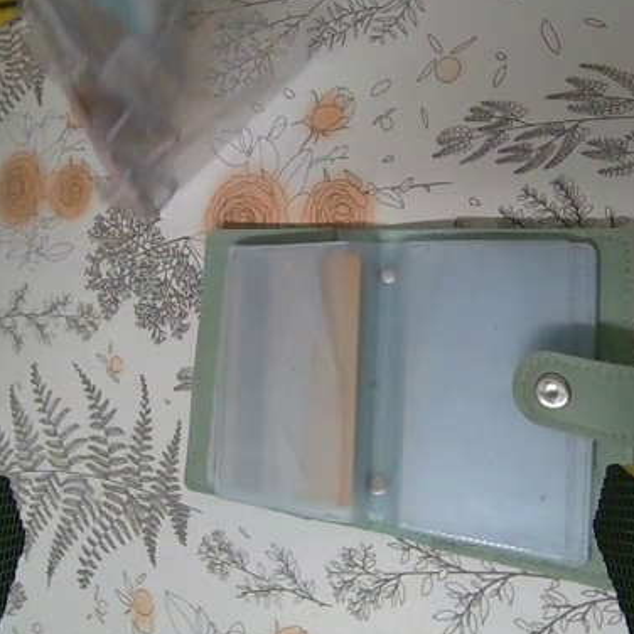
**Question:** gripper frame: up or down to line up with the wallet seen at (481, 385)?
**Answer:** down

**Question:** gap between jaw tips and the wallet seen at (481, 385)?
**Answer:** about 4.9 inches

